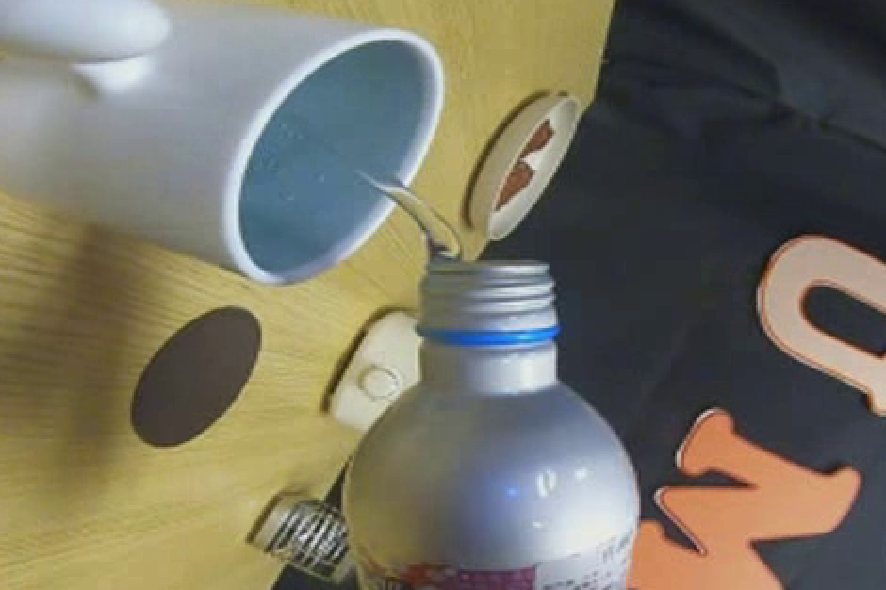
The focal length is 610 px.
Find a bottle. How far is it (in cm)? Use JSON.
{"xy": [489, 491], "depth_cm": 10.5}
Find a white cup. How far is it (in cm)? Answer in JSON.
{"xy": [180, 117], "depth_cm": 9.4}
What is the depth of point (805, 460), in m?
0.628
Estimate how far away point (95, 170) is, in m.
0.103
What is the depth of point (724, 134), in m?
0.666
